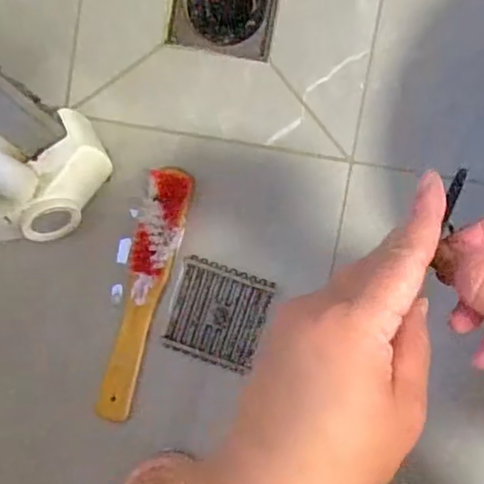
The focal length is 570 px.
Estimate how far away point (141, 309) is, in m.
0.501
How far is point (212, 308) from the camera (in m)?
0.525
